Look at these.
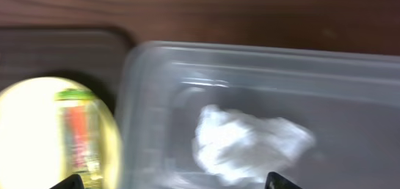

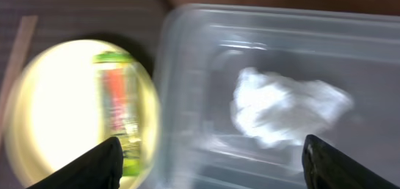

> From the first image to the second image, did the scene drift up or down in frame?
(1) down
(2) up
2
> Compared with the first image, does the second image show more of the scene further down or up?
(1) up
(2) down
2
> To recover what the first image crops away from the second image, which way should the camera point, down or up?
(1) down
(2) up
1
